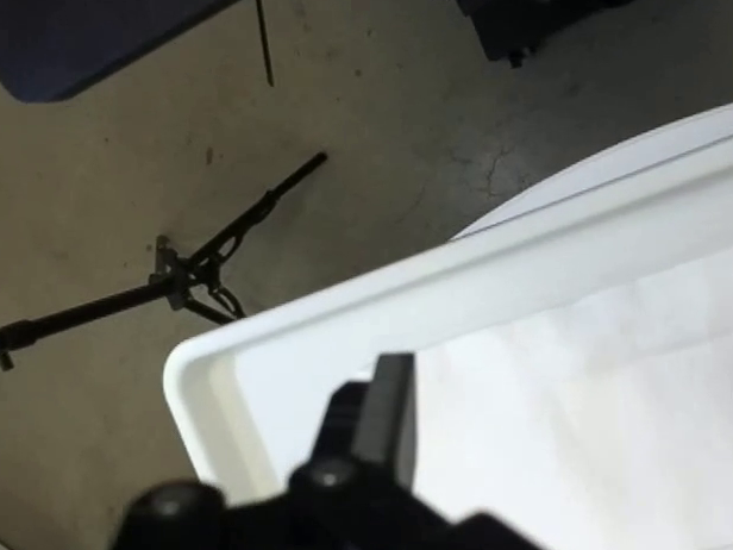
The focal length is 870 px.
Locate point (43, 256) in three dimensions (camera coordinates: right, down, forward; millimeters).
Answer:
(-551, -31, 1603)

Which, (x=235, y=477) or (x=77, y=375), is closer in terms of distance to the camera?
(x=235, y=477)

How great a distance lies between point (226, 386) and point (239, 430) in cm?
2.8

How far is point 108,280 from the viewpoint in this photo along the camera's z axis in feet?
5.11

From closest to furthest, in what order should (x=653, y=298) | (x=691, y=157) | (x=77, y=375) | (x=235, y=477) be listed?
(x=691, y=157)
(x=653, y=298)
(x=235, y=477)
(x=77, y=375)

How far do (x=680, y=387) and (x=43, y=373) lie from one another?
1.45 m

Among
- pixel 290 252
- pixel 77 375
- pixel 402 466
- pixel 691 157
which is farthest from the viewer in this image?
pixel 77 375

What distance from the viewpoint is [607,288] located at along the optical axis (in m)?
0.43

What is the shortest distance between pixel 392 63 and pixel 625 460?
90.7 centimetres

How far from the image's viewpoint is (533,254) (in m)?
0.45

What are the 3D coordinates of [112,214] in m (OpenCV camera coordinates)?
(-0.414, -0.099, 1.520)

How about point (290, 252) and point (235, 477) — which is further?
point (290, 252)

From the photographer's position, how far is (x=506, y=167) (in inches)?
47.93

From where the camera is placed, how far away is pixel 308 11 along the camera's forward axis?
128.9 centimetres

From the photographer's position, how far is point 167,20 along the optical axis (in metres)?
0.39

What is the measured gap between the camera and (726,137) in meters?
0.38

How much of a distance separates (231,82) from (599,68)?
56.2cm

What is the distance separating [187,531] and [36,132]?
1.56 meters

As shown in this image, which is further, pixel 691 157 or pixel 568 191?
pixel 568 191

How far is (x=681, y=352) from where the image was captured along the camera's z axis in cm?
42.0

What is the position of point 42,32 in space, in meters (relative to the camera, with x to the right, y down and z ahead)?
(-0.145, -0.110, 0.423)

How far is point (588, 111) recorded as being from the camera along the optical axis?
114.9 centimetres

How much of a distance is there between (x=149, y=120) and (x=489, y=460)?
3.632ft
